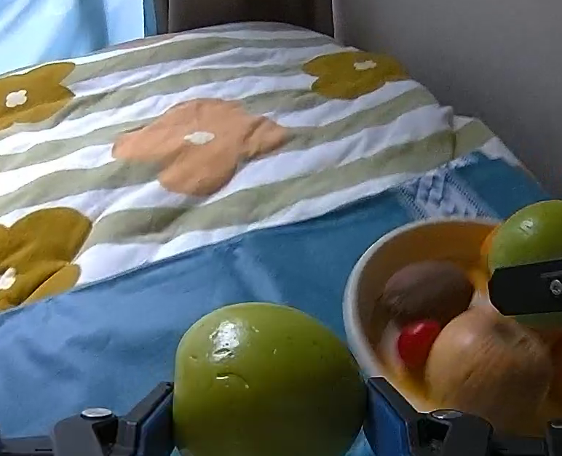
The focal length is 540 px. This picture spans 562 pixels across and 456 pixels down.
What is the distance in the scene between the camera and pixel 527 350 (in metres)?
0.27

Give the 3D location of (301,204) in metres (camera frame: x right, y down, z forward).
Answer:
(0.031, -0.036, 0.806)

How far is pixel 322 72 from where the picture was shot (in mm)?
1139

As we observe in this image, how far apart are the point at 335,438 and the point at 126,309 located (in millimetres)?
285

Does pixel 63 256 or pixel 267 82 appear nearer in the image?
pixel 63 256

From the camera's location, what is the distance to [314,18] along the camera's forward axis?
1549 mm

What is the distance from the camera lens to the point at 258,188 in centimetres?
84.1

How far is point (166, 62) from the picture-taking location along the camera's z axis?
3.786 feet

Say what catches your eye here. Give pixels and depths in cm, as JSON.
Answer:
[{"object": "apple", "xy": [487, 364], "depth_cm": 26.1}]

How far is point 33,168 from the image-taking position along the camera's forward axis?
866mm

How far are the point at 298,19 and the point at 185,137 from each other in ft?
2.76

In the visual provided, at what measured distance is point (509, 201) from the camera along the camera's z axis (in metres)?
0.48

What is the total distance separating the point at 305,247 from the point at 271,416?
0.32 metres

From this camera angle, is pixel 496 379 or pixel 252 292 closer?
pixel 496 379

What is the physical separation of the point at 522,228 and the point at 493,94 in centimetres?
103.7

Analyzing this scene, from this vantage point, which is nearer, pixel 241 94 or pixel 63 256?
pixel 63 256

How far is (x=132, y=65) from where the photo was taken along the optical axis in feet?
3.77

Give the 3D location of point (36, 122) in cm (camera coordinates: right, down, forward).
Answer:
(-48.8, -21.8, 99.8)
